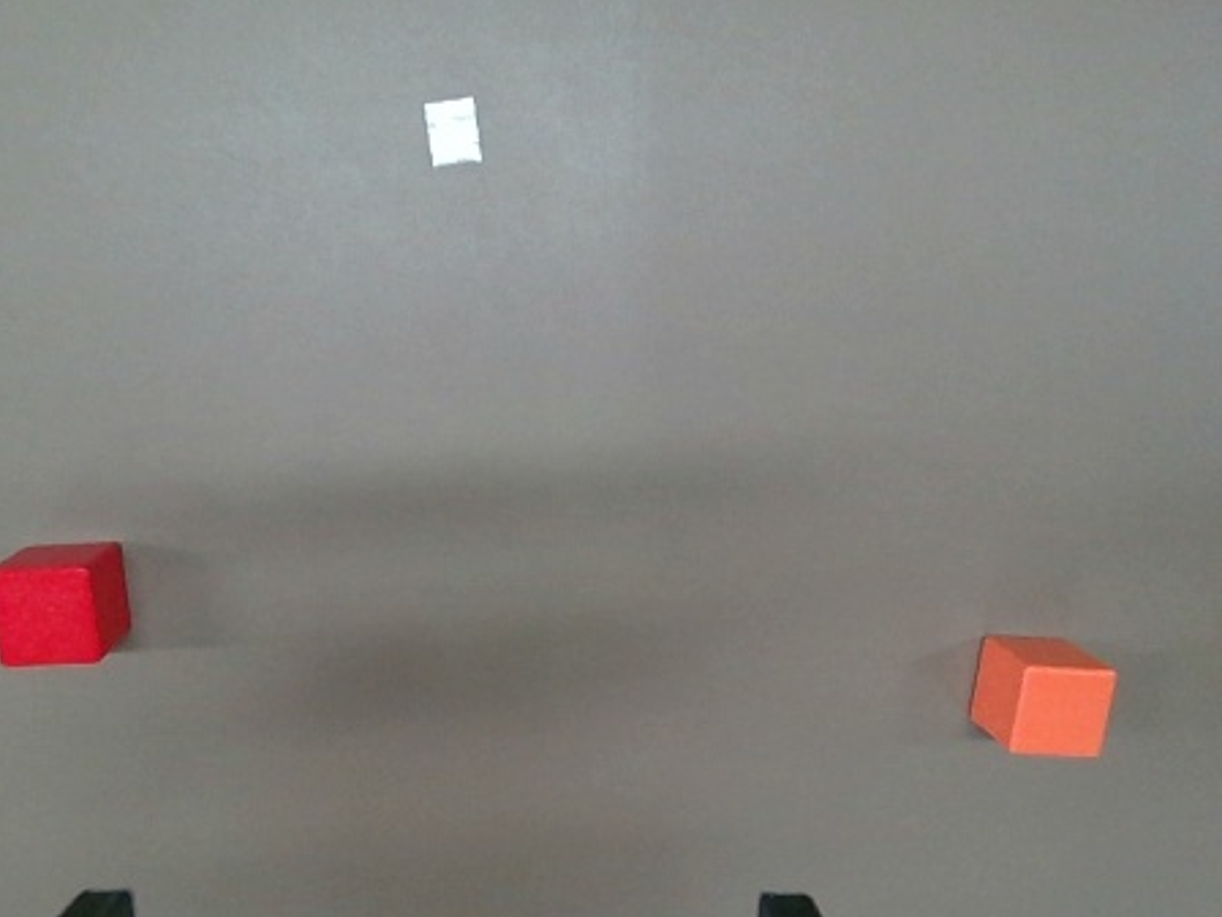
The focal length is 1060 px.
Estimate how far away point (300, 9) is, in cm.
49.8
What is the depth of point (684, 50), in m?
0.510
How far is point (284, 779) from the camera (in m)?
0.579
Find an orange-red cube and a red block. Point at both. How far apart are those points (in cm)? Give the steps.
Orange-red cube: pixel (1043, 695), depth ≈ 54.2 cm
Red block: pixel (58, 599), depth ≈ 50.1 cm
Gap in the image plane ≈ 49.4 cm
Depth gap = 54.2 - 50.1 = 4.1 cm
Straight-line distance = sqrt(gap in the image plane^2 + depth gap^2) = sqrt(49.4^2 + 4.1^2) = 49.6 cm
